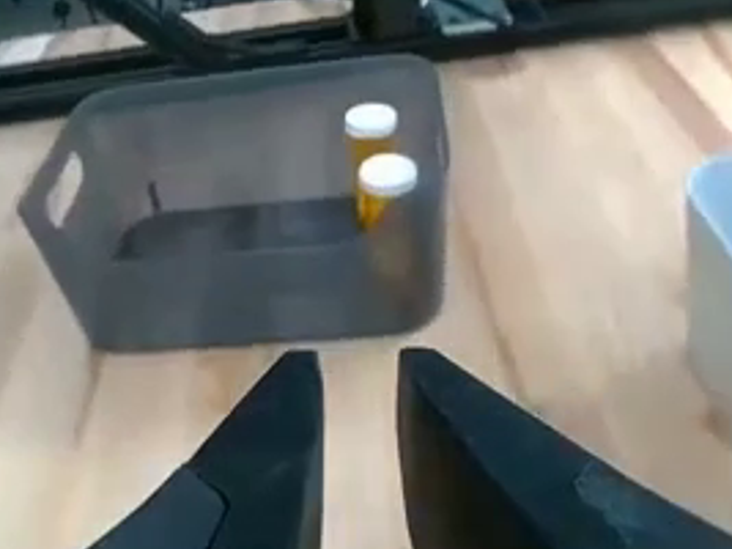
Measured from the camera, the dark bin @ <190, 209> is 52.7 cm away.
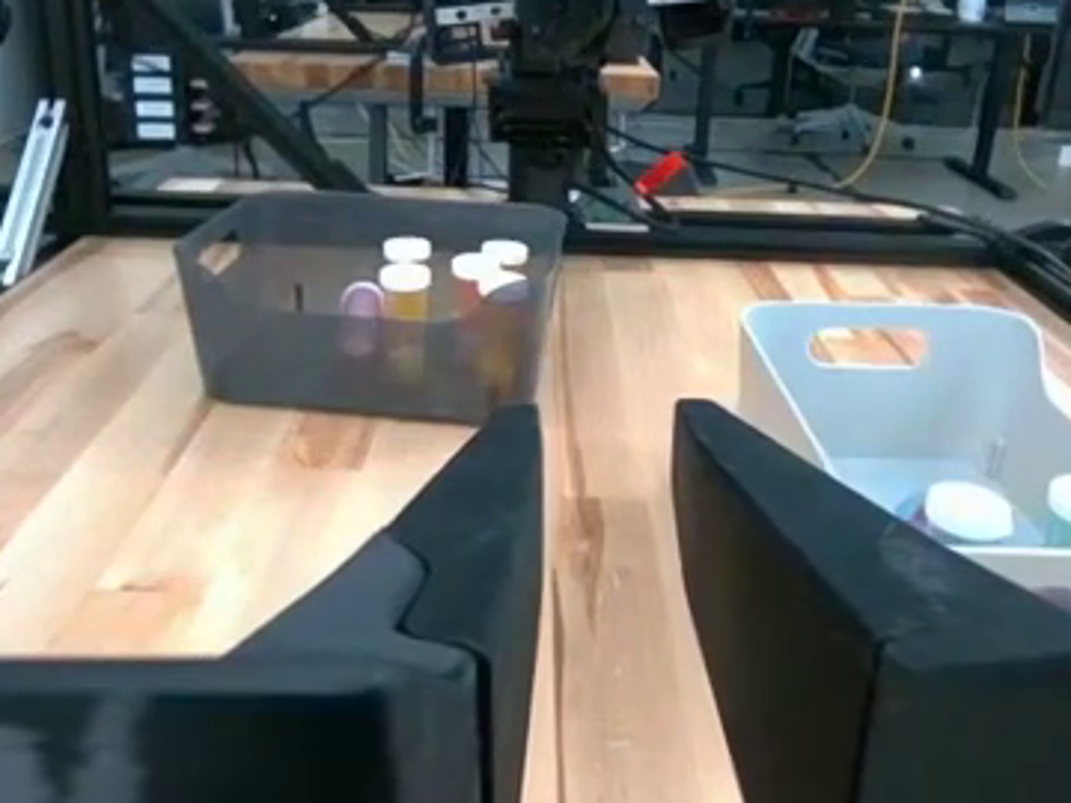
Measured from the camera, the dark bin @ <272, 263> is 58.8 cm away.
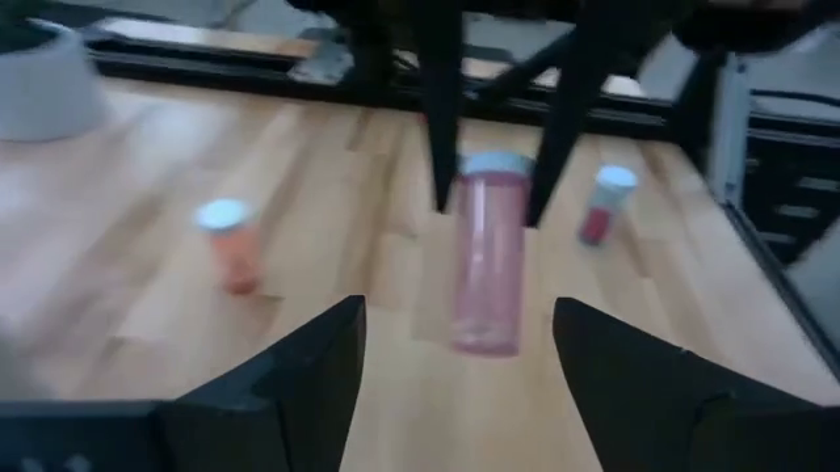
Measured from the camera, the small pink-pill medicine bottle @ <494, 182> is 12.8 cm away.
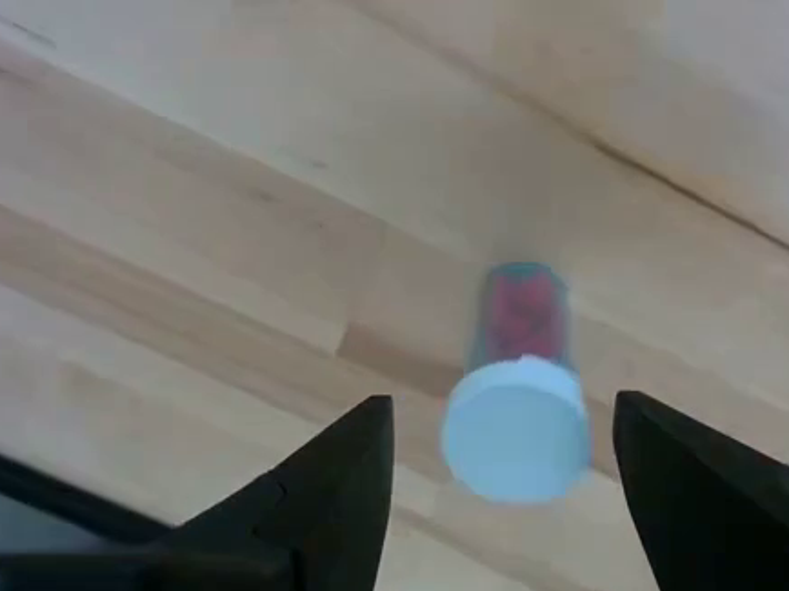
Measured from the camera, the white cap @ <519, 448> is 9.8 cm away.
